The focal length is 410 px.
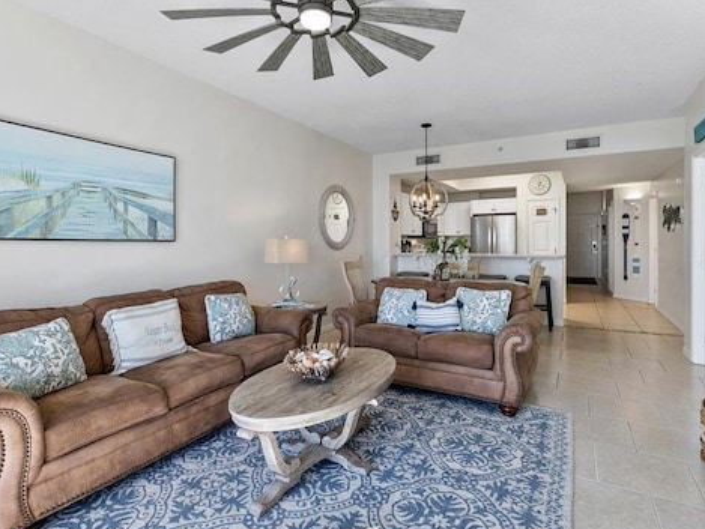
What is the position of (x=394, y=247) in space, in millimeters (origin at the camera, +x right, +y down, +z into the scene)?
(758, -317, 7125)

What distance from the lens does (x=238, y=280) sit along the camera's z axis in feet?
14.2

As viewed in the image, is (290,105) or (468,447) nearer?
(468,447)

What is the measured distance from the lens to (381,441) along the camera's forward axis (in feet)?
8.65

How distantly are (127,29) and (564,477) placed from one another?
4030mm

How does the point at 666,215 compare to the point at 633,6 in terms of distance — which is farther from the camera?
the point at 666,215

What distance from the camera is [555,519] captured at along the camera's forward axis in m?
1.88

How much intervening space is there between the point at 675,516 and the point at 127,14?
13.9 feet

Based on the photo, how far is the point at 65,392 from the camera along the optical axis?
2.26 m

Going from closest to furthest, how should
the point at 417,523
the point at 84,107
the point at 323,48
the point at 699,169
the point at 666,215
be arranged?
the point at 417,523
the point at 323,48
the point at 84,107
the point at 699,169
the point at 666,215

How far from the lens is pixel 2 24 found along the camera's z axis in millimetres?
2586

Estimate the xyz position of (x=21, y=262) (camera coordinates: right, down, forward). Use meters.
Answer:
(-2.13, -0.02, 2.74)

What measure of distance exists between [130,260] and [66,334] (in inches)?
39.3

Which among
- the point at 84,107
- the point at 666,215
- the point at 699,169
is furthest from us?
the point at 666,215

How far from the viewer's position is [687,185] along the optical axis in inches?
162

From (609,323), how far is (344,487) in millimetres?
5646

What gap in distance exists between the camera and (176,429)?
8.06ft

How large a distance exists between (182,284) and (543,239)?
6469 millimetres

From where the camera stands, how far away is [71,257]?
118 inches

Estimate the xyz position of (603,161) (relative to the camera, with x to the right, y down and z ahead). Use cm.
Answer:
(350, -144, 544)

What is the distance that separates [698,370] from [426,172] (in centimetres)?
401

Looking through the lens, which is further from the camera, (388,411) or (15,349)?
(388,411)

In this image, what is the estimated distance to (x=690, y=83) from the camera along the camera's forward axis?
3.61 metres
